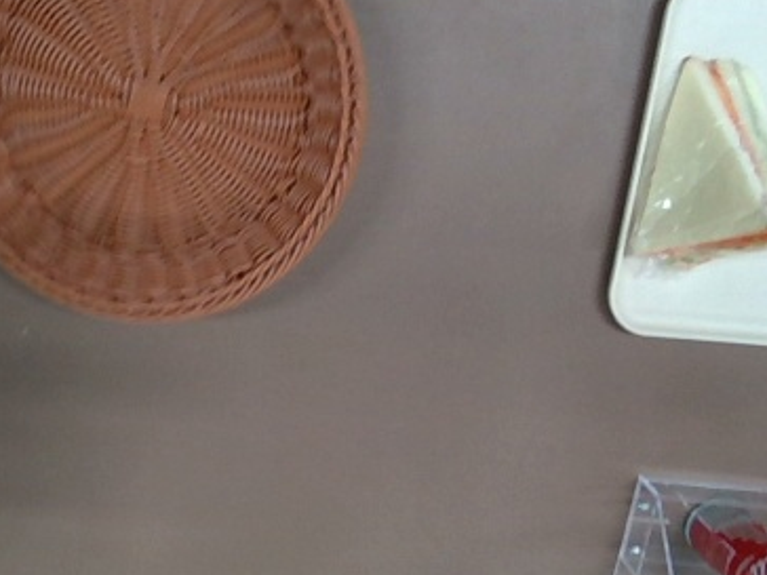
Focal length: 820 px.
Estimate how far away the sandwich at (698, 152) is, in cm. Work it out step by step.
Actual size ≈ 13.1 cm
Endpoints: (679, 73), (724, 252)
Size in the image = √((724 - 679)² + (252 - 73)²) = 185 px
Depth = focal length × actual size / size in the image = 820 × 13.1 / 185 = 58.1 cm
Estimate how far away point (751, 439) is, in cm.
65.5
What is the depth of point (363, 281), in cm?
62.1
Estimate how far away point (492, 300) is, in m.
0.624
